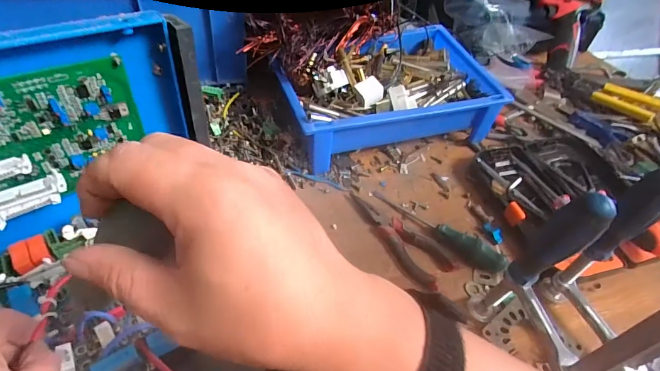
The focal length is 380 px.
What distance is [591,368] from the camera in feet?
0.956

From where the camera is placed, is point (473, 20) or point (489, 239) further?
point (473, 20)

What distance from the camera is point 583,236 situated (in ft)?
0.933

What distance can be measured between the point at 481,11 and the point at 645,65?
1.700m

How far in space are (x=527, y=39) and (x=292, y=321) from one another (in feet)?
2.849

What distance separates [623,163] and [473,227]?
11.61 inches

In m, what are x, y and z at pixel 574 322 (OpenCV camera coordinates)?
(0.262, 0.146, 0.408)

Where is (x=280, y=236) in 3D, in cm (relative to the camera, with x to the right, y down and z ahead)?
(-1.9, 1.9, 14.5)

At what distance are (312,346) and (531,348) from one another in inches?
13.14

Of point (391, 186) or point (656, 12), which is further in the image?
point (656, 12)

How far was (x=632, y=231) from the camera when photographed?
0.334 metres

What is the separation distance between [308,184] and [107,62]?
0.906ft

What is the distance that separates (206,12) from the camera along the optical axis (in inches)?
21.89

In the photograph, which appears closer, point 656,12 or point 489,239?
point 489,239

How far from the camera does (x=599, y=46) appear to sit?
2.274m

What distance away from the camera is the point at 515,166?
1.798 feet

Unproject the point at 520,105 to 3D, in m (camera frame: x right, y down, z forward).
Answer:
(0.333, -0.140, 0.667)

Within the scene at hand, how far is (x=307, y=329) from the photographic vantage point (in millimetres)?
141

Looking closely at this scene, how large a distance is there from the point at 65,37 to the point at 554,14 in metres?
0.835

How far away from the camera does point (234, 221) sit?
0.133 m

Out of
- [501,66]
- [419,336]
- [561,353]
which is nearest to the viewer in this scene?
[419,336]

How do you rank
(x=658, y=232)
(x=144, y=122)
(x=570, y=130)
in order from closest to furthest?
(x=144, y=122) < (x=658, y=232) < (x=570, y=130)

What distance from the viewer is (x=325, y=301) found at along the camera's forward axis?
0.485ft
